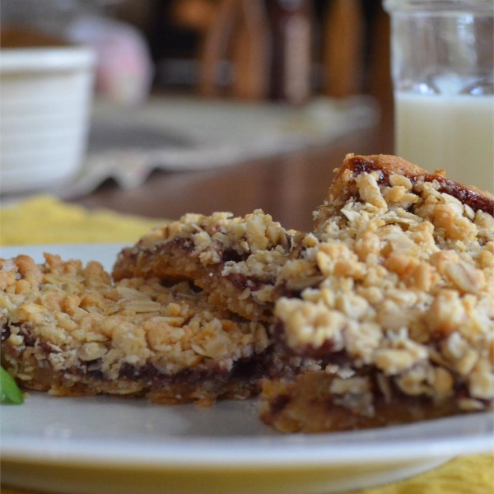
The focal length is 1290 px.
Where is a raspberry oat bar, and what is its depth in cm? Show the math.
Position in the image: (389, 303)
Edges: (342, 429), (436, 172)
Apparent size = sqrt((436 - 342)^2 + (429 - 172)^2) = 274 px
Real size ≈ 5.8 cm
Depth = focal length * real size / apparent size = 1290 * 5.8 / 274 = 27.3 cm
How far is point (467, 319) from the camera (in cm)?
26.6
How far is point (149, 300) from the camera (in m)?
0.325
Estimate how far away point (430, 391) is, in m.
0.262
